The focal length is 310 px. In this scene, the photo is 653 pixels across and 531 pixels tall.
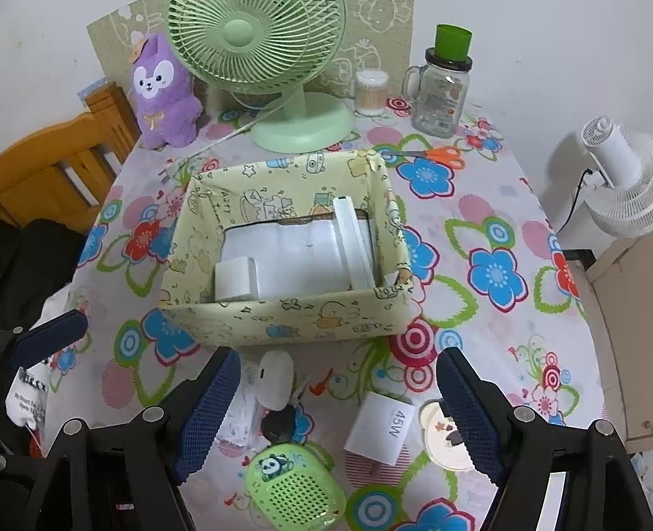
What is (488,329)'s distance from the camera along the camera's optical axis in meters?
0.29

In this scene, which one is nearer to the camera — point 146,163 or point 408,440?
point 408,440

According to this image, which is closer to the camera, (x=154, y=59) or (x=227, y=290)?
(x=227, y=290)

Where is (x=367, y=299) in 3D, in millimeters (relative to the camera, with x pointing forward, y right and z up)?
(209, 28, -23)

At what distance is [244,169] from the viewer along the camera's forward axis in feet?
0.94

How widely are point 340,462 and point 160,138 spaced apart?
1.848ft

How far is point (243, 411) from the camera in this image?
0.24 m

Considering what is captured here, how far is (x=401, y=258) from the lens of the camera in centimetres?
22.5

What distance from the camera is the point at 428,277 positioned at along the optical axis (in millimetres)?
323

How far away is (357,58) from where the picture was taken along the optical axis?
0.46 m

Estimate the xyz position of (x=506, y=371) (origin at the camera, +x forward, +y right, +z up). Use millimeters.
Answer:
(261, 183, -108)

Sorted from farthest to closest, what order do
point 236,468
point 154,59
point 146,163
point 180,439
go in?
point 146,163 → point 154,59 → point 236,468 → point 180,439

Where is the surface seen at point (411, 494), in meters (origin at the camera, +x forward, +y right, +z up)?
(0.211, 0.074, -0.206)

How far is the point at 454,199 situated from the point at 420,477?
0.33 metres

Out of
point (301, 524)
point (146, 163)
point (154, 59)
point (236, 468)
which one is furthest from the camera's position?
point (146, 163)

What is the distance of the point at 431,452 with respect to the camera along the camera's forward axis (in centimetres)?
22.6

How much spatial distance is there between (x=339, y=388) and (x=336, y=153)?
0.739 feet

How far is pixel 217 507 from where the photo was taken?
21.0 cm

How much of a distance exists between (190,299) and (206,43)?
277 millimetres

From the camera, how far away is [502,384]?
255 millimetres

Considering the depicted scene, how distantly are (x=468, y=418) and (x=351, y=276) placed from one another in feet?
0.65

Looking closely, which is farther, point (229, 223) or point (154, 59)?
point (154, 59)

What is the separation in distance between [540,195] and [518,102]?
360 millimetres
